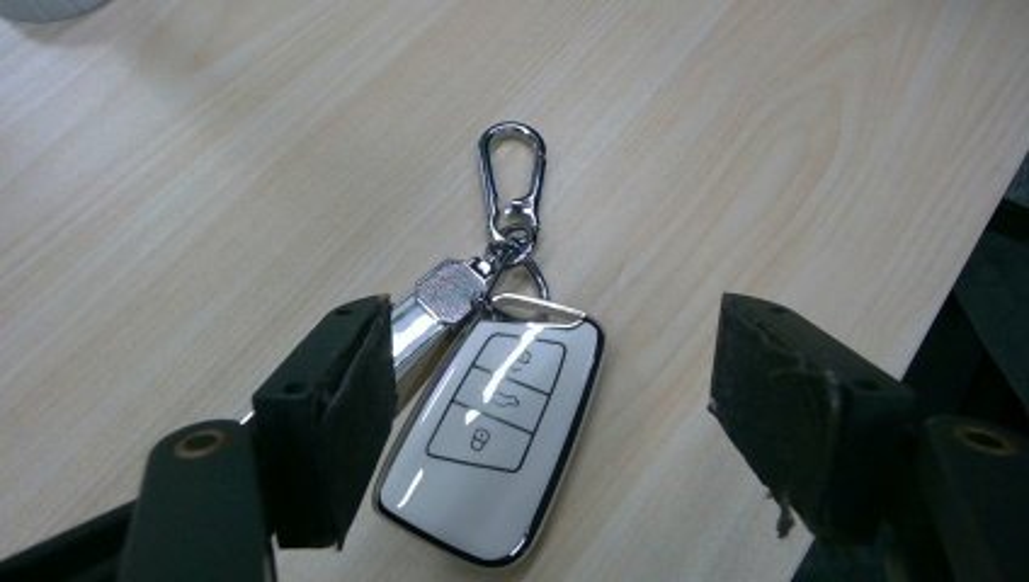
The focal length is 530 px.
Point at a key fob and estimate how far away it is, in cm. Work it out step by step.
Pixel: (481, 454)
Endpoints: (439, 544), (558, 306)
Span in the image = √((558 - 439)² + (544 - 306)²) = 266 px
Real span ≈ 6.8 cm
Depth = focal length · real span / span in the image = 530 · 6.8 / 266 = 13.5 cm
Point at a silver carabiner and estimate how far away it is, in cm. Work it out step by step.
Pixel: (513, 224)
Endpoints: (486, 194), (539, 194)
Span in the image = 539 - 486 = 53 px
Real span ≈ 1.7 cm
Depth = focal length · real span / span in the image = 530 · 1.7 / 53 = 17.0 cm
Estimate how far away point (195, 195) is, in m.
0.169
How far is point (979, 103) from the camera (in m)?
0.183
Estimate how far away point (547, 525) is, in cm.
13.6
